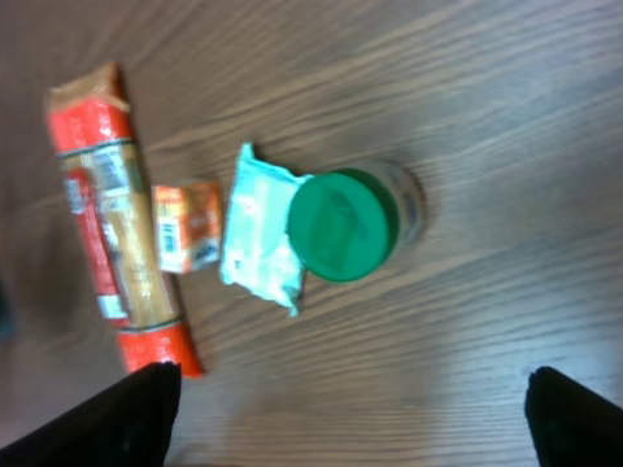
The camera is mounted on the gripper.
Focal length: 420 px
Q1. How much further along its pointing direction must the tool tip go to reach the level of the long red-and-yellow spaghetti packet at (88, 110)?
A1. 31.6 centimeters

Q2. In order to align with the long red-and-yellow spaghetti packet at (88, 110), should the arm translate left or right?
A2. left

